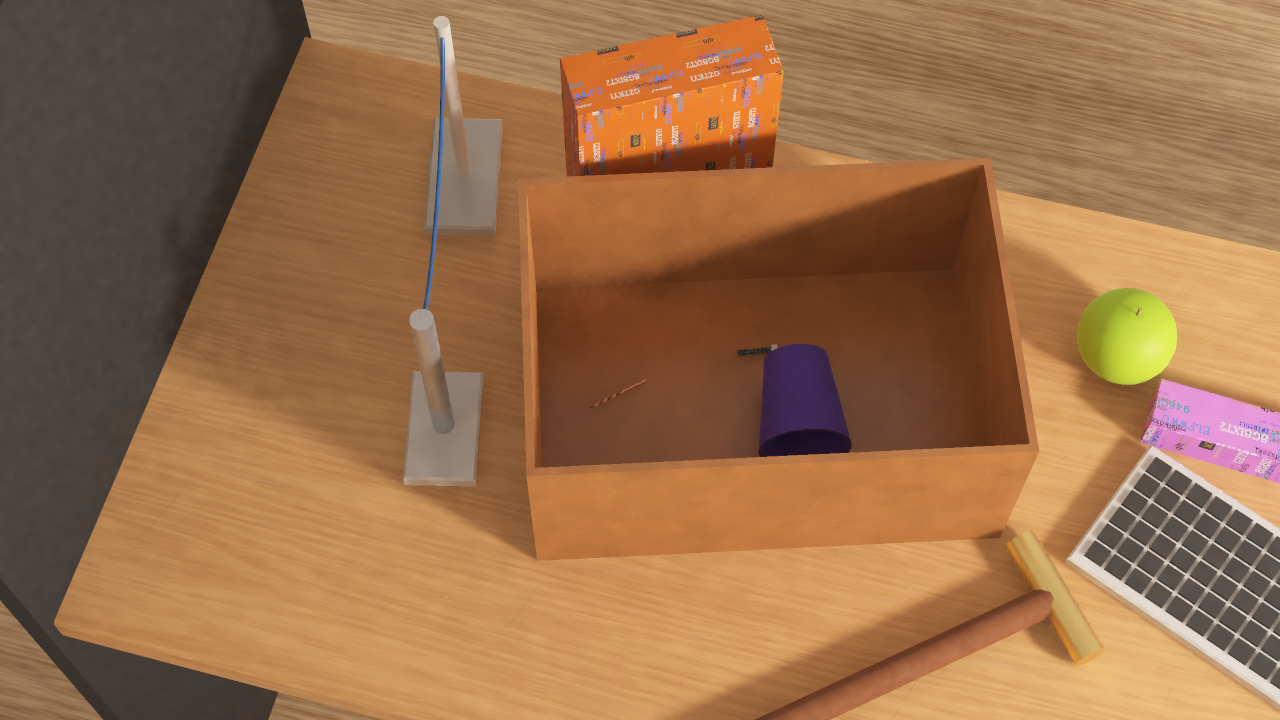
the bolt at <757, 350> depth (from camera) - 1.61 metres
the hammer at <964, 639> depth (from camera) - 1.48 metres
the cup at <801, 404> depth (from camera) - 1.52 metres
the spot at <670, 248> depth (from camera) - 1.60 metres
